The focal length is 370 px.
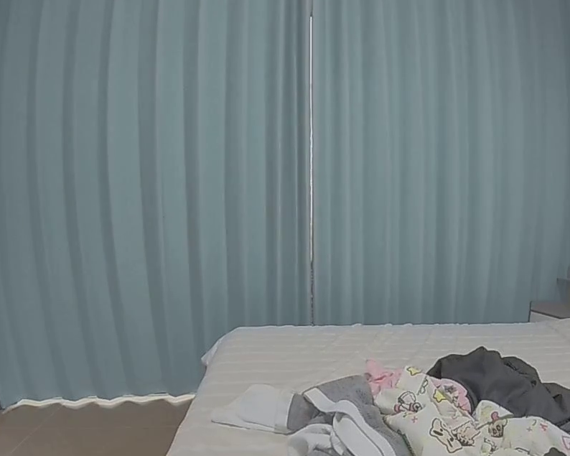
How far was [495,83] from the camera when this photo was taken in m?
1.84

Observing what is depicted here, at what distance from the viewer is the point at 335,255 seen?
173.7 centimetres

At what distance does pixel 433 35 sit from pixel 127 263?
6.170 feet

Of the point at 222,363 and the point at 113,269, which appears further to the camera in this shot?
the point at 113,269

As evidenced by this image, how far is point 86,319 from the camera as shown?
1.67 metres

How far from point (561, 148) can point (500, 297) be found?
962 millimetres

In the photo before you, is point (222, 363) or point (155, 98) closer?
point (222, 363)

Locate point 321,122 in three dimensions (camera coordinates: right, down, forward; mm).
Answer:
(164, -493, 1758)

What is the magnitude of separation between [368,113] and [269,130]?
0.47 metres

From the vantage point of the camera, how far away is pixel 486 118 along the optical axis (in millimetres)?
1829

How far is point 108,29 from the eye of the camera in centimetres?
170.8

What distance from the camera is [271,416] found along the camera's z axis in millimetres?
605

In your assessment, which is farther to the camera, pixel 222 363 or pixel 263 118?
pixel 263 118

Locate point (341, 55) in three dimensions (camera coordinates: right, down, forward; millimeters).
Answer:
(251, -833, 1772)

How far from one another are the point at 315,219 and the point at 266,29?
3.077 feet

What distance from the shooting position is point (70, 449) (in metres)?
1.20

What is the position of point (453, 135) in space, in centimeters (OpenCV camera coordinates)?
(82.8, -50.2, 181.1)

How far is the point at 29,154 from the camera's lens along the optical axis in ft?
5.42

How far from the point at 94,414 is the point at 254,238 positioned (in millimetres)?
1153

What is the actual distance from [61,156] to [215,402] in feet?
4.92

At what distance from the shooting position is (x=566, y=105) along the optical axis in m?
1.87
